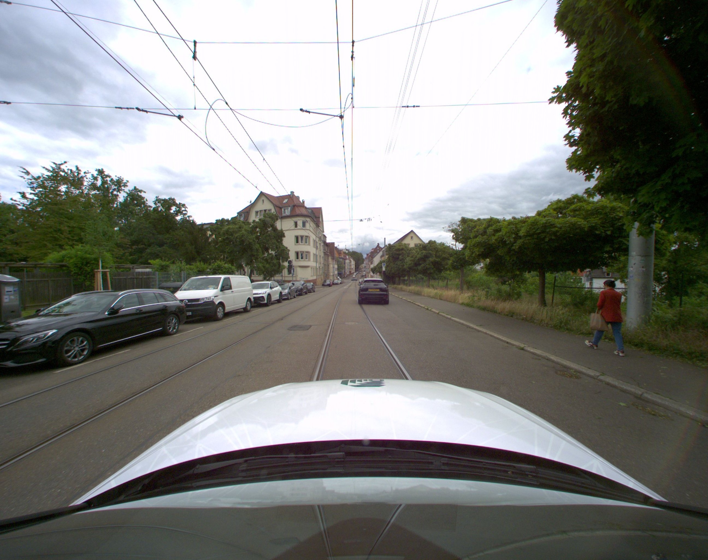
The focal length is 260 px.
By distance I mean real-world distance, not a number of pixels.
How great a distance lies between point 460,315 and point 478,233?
11.8 feet

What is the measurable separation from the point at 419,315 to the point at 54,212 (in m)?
32.2

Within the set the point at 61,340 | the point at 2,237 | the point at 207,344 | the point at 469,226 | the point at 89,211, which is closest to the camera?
the point at 61,340

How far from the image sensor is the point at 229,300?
39.1 feet

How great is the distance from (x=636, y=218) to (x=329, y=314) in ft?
32.9

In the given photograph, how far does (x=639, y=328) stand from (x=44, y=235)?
3991 centimetres

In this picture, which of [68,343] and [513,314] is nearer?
[68,343]

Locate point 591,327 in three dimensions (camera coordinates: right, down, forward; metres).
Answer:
(5.03, 1.04, 5.72)

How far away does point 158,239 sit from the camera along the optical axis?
44.3m

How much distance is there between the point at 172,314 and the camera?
8422 millimetres

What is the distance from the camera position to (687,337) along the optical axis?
5.57 m

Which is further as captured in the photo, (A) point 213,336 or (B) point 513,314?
(B) point 513,314

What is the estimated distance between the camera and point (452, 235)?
60.6 feet

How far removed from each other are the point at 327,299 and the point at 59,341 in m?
16.7

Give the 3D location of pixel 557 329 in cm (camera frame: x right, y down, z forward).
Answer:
(599, 152, 800)

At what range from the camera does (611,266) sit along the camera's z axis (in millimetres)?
8404

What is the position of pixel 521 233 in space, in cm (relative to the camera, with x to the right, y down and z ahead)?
(479, -130, 781)

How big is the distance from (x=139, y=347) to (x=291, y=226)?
51.3 metres

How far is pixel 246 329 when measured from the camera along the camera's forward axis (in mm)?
8461

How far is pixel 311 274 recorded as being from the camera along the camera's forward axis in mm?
58817

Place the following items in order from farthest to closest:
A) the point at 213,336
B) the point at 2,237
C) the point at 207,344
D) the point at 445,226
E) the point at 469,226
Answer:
the point at 445,226 → the point at 469,226 → the point at 2,237 → the point at 213,336 → the point at 207,344

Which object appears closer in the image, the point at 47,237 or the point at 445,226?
the point at 445,226

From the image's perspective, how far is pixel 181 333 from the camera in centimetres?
853
